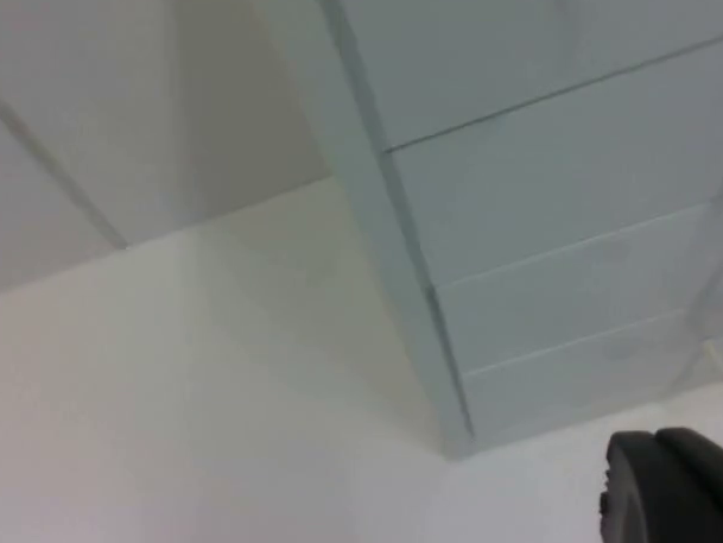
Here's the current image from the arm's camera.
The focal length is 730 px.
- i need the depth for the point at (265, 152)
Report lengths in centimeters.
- roughly 54 centimeters
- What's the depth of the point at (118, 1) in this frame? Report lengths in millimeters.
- roughly 424 millimeters
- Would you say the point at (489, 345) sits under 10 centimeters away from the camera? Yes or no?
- no
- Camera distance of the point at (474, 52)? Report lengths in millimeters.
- roughly 194 millimeters
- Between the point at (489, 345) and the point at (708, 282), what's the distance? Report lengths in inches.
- roughly 4 inches
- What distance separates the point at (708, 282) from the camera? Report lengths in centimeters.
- roughly 32 centimeters
